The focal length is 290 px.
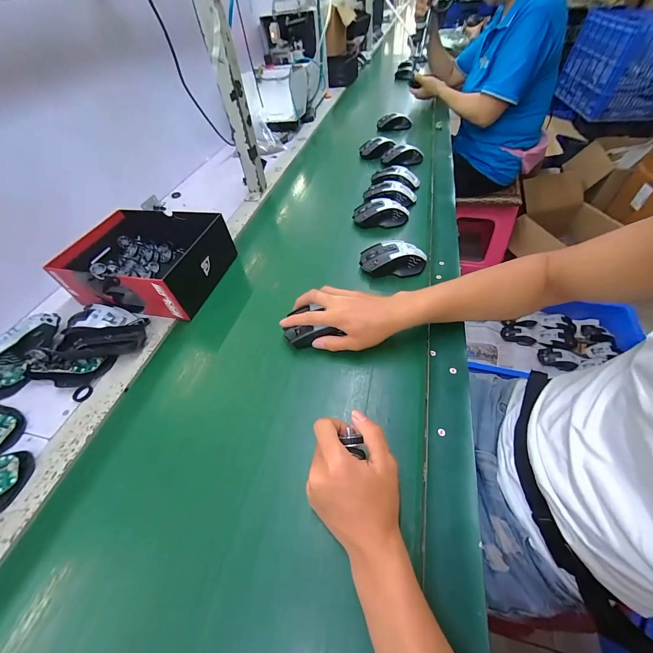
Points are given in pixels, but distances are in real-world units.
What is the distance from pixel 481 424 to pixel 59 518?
0.552m

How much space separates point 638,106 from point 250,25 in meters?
2.041

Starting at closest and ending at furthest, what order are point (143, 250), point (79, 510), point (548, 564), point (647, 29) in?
point (79, 510), point (548, 564), point (143, 250), point (647, 29)

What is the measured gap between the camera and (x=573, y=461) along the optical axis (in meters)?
0.339

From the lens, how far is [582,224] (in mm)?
1342

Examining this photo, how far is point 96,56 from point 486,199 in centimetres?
119.4

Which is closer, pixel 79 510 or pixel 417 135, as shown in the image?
pixel 79 510

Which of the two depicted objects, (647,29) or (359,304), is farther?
(647,29)

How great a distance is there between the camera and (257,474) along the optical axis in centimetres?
40.9

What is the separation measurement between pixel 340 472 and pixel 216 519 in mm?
215

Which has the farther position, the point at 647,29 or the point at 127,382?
the point at 647,29

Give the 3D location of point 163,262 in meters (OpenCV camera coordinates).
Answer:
(-0.331, -0.130, 0.593)

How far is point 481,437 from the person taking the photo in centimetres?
44.8

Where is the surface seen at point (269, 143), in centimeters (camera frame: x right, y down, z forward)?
(-18.3, -58.7, 93.4)

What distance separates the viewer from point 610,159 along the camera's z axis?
174.7 centimetres

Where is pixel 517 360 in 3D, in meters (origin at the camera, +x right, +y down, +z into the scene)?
(0.642, 0.114, 0.980)

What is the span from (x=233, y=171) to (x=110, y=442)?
30.22 inches

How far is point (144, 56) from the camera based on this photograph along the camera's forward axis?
65.0 centimetres

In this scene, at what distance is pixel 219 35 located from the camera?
529 millimetres

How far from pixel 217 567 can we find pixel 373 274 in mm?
444

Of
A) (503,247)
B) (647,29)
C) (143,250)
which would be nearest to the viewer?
(143,250)

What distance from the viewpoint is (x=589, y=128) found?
168.8 centimetres

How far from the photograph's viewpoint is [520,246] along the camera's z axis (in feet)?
4.416
